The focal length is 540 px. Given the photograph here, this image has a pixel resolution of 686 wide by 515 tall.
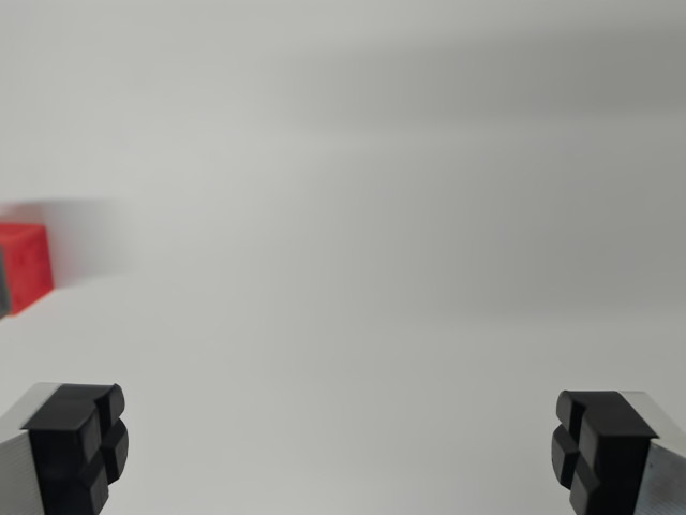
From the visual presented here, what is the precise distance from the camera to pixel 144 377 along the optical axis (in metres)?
0.45

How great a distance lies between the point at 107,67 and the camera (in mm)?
380

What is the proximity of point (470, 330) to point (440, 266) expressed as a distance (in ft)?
0.19

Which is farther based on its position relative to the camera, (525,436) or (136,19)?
(525,436)

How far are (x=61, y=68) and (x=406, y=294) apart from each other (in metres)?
0.29

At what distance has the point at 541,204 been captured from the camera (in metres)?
0.40

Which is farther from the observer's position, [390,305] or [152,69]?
[390,305]

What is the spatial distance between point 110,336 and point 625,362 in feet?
1.34

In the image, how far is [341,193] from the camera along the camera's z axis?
40.0 centimetres

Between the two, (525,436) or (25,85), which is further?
(525,436)

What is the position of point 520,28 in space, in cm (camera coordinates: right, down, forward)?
(11.3, -15.4, 36.6)

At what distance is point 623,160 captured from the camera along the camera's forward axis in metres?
0.39

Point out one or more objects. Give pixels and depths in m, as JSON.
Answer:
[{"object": "plain white tabletop", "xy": [354, 354], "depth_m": 0.436}]

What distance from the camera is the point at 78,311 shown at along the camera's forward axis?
1.418 feet

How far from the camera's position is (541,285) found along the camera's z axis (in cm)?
41.6

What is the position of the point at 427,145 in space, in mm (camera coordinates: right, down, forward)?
(54, -81, 389)

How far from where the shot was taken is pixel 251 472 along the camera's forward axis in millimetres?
470

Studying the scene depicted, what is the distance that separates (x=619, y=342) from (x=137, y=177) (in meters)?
0.39
